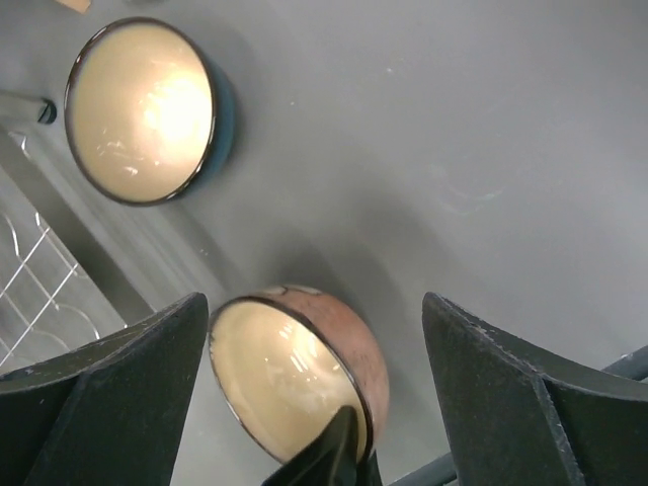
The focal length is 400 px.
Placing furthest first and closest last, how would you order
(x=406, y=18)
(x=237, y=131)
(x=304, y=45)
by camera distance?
1. (x=237, y=131)
2. (x=304, y=45)
3. (x=406, y=18)

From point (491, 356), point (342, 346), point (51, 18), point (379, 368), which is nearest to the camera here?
point (491, 356)

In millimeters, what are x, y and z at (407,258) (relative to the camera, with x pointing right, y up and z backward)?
(60, -9, -286)

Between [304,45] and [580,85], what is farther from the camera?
[304,45]

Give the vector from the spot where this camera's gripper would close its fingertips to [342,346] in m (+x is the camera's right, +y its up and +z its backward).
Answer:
(0.014, -0.032, -0.058)

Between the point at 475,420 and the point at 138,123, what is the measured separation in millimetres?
307

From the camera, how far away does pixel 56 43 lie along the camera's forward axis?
356 mm

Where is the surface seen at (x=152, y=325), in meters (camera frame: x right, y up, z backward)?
(-0.046, -0.021, -0.106)

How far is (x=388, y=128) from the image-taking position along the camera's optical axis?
0.280 meters

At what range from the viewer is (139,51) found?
27.5 centimetres

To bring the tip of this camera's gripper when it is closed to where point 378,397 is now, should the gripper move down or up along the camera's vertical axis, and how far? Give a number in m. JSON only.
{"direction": "down", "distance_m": 0.061}

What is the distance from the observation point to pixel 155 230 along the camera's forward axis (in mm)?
346

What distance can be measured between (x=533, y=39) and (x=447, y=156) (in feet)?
0.286

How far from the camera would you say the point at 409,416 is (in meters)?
0.297

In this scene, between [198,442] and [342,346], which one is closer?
[342,346]

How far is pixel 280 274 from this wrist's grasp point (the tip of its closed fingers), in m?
0.170

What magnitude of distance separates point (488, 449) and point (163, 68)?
0.307m

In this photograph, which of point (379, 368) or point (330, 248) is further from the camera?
point (330, 248)

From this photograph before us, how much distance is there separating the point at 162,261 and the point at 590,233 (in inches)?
12.90

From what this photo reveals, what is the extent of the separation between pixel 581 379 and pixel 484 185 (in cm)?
21.2

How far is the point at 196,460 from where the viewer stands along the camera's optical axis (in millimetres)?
360

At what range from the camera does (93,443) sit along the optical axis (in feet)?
0.242

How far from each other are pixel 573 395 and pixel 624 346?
0.248 meters

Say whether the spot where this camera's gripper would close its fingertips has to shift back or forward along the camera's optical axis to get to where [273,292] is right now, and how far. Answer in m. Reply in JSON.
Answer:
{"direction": "forward", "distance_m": 0.087}

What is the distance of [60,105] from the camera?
36.3 centimetres

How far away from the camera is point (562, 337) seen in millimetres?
261

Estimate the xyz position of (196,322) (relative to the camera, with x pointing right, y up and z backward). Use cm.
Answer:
(-4.3, -2.6, -13.5)
